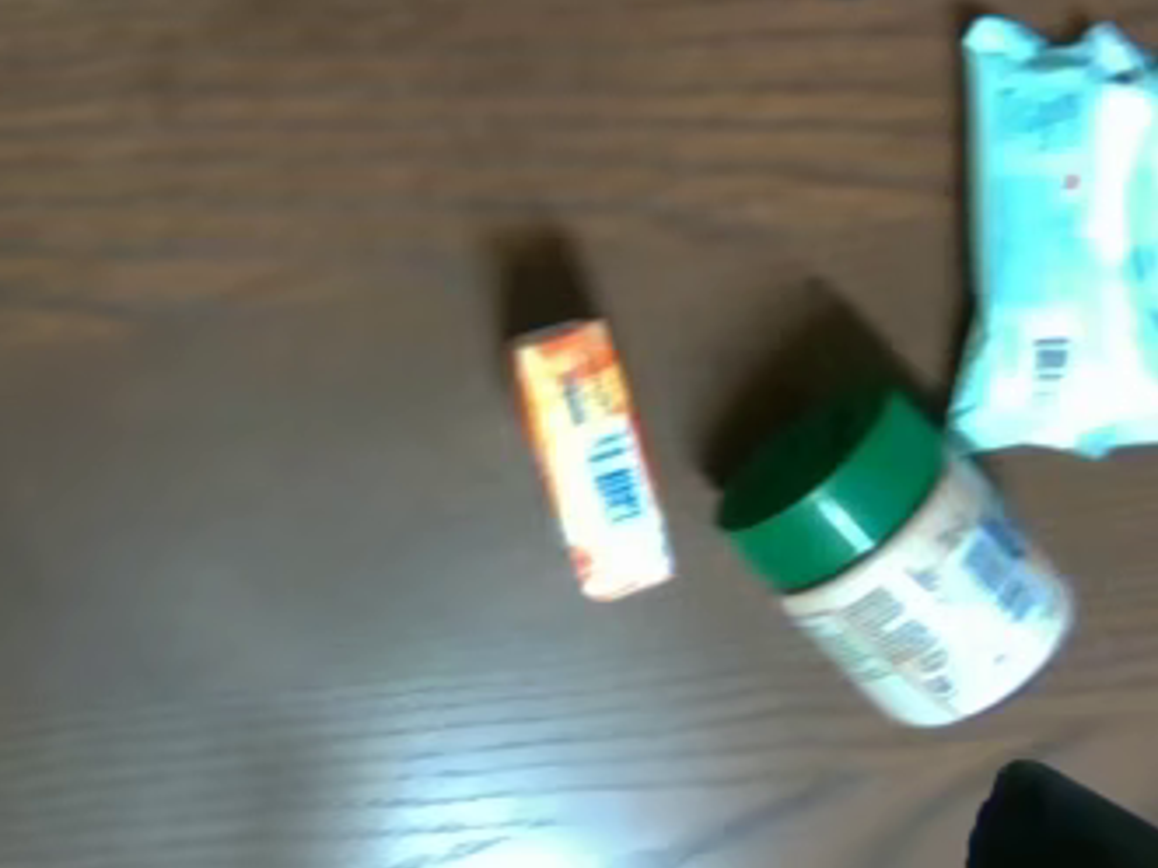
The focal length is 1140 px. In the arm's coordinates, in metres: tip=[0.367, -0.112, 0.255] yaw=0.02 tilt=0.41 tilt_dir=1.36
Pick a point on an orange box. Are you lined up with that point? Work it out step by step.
Orange box: at (579, 418)
Where the gripper would land: (366, 479)
Error right in the image ≈ 0.056 m
Error up in the image ≈ 0.023 m
Image right, in the arm's axes = (cos(yaw), sin(yaw)) = (cos(0.02), sin(0.02)) = (1.000, 0.020)
Image up, in the arm's axes = (-sin(yaw), cos(yaw)) = (-0.020, 1.000)
Move = error right · image right + error up · image up = 0.056 · (1.000, 0.020) + 0.023 · (-0.020, 1.000) = (0.056, 0.024) m
New position = tip + move = (0.367, -0.112) + (0.056, 0.024) = (0.423, -0.088) m
Distance to move = √(0.056² + 0.024²) = 0.061 m
Lined up (within 0.02 m)? 0.061 ≥ 0.02, so no
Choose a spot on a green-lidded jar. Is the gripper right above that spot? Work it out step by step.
Green-lidded jar: at (869, 526)
Where the gripper would land: (366, 479)
Error right in the image ≈ 0.132 m
Error up in the image ≈ -0.005 m
Image right, in the arm's axes = (cos(yaw), sin(yaw)) = (cos(0.02), sin(0.02)) = (1.000, 0.020)
Image up, in the arm's axes = (-sin(yaw), cos(yaw)) = (-0.020, 1.000)
Move = error right · image right + error up · image up = 0.132 · (1.000, 0.020) + (-0.005) · (-0.020, 1.000) = (0.132, -0.002) m
New position = tip + move = (0.367, -0.112) + (0.132, -0.002) = (0.499, -0.114) m
Distance to move = √(0.132² + (-0.002)²) = 0.132 m
Lined up (within 0.02 m)? 0.132 ≥ 0.02, so no
